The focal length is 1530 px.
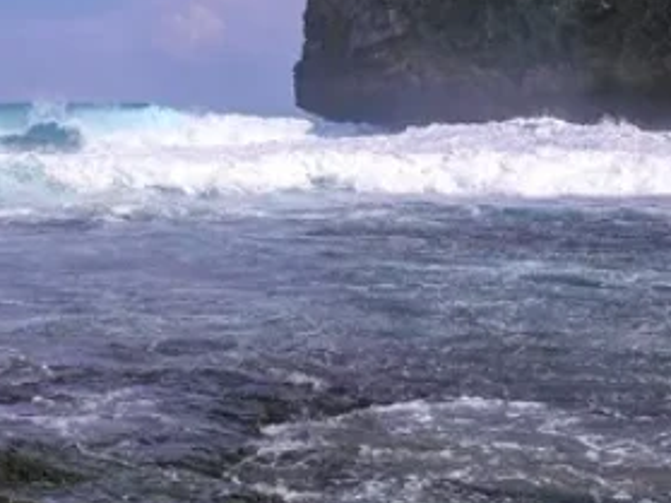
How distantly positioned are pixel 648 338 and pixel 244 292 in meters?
3.44

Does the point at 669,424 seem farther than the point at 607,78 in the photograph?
No

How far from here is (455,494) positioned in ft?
21.1

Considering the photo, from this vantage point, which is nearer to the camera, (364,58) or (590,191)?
(590,191)

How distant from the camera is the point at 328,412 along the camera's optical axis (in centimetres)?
795

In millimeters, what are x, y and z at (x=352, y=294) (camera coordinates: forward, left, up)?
(12059, -123, -336)

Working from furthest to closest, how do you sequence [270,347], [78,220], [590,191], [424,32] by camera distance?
1. [424,32]
2. [590,191]
3. [78,220]
4. [270,347]

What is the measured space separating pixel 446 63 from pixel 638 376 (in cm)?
5726

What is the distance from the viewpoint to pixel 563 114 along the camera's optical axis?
54464 mm

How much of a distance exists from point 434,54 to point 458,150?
1624 inches

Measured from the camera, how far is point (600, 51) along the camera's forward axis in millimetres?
51459

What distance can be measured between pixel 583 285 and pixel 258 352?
3.99 metres

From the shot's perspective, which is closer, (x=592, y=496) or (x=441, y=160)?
(x=592, y=496)

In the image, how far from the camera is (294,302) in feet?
38.3

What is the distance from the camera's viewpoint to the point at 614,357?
949cm

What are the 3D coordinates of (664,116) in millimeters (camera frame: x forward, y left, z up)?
(46751, -9577, 3982)

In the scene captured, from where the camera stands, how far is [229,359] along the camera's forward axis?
368 inches

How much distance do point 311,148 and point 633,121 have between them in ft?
81.2

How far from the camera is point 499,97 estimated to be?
60.7 m

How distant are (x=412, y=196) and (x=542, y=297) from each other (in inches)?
392

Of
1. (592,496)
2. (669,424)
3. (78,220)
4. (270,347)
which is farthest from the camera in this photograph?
(78,220)

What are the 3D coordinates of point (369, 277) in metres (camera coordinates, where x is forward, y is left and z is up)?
(13.09, -0.27, -0.22)

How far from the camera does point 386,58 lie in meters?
72.0
